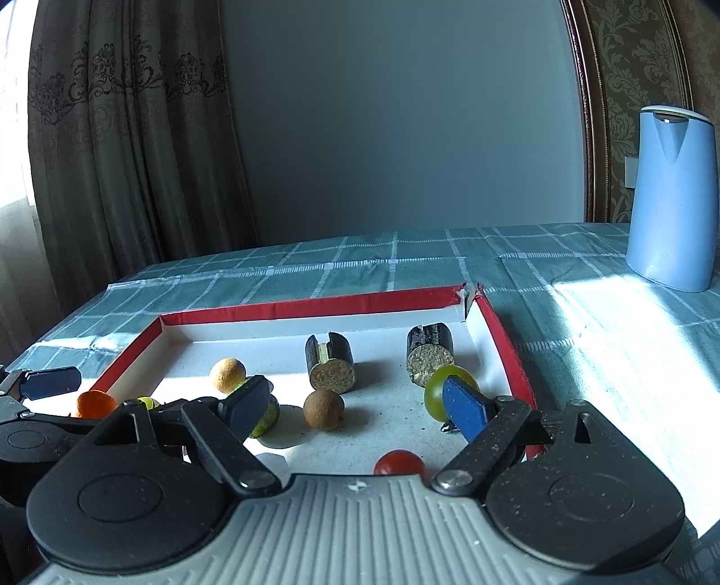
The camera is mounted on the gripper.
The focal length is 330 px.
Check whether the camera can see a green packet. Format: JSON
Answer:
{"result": false}
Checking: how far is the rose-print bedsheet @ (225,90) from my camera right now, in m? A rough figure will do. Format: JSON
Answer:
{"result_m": null}
Where in the image do you see the red-rimmed tray, and how far from the camera (in m)? Format: JSON
Answer:
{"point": [287, 310], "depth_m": 0.30}
